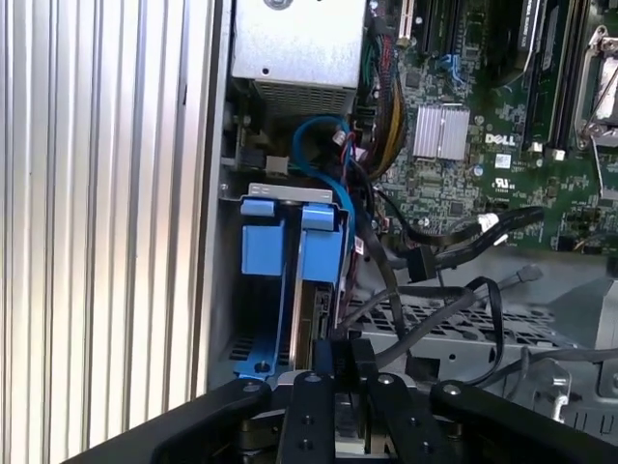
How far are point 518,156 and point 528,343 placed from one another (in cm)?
15.9

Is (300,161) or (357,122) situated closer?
(300,161)

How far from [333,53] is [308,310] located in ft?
0.432

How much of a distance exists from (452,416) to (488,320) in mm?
253

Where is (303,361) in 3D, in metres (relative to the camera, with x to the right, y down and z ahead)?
(-0.003, 0.069, 0.212)

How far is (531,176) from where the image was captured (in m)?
0.331

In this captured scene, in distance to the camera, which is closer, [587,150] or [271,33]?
[271,33]

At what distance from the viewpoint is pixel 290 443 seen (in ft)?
0.260

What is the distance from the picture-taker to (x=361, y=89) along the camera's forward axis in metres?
0.315

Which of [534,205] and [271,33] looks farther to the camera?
[534,205]

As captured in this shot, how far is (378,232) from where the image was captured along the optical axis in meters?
0.339

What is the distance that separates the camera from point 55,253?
0.365m

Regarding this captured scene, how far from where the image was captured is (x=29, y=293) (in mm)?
369

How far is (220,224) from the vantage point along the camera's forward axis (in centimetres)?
20.0

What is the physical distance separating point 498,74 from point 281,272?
221 mm

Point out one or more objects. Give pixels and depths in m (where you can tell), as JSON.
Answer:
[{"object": "black plug", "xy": [421, 258], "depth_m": 0.156}, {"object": "white tag", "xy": [489, 220]}, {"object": "disk", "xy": [315, 320], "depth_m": 0.209}]

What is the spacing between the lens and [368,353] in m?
0.141

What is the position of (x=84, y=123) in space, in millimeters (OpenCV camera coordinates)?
(-210, -106, 352)
